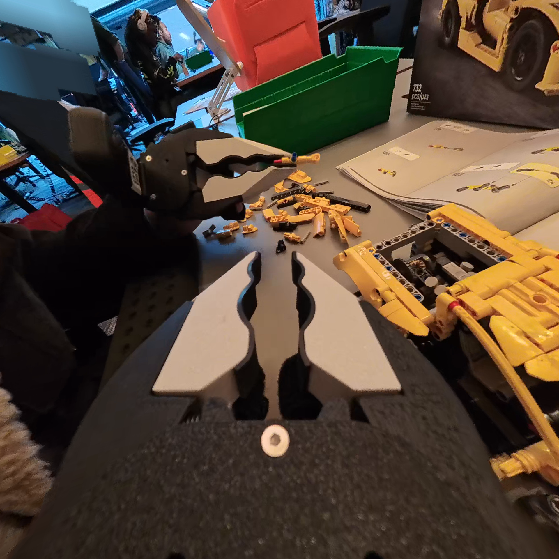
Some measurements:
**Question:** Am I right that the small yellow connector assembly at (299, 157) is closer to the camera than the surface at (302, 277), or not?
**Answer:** No

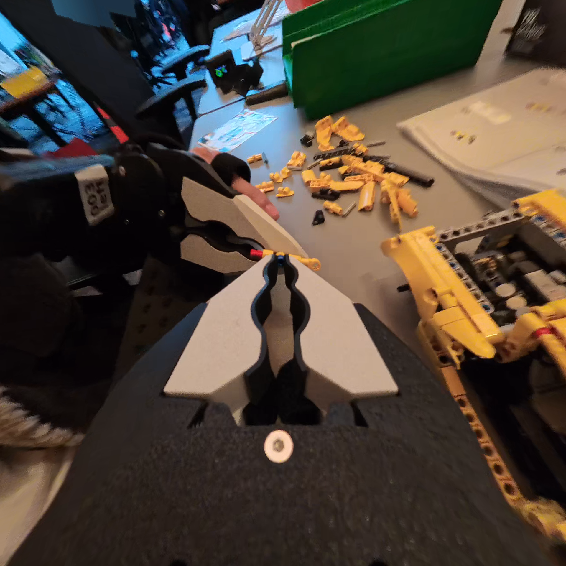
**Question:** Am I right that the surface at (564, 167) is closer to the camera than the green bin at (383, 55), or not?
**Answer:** Yes

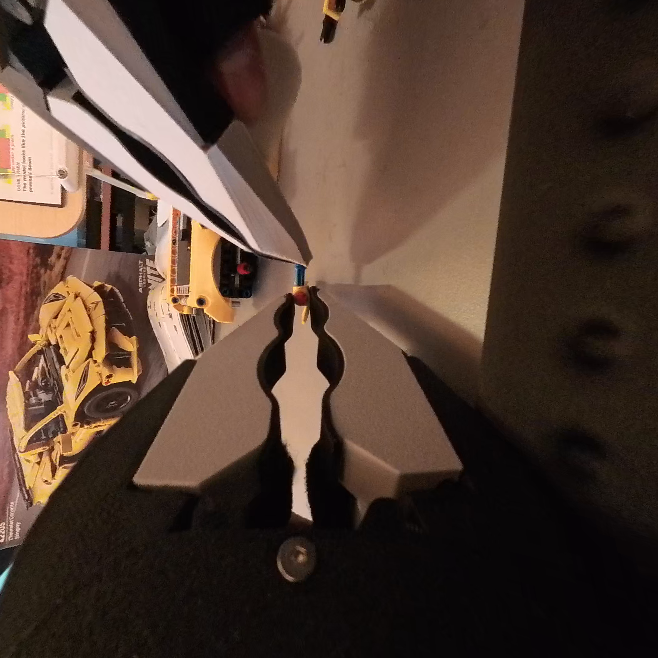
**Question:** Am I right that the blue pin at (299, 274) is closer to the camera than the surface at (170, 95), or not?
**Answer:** No

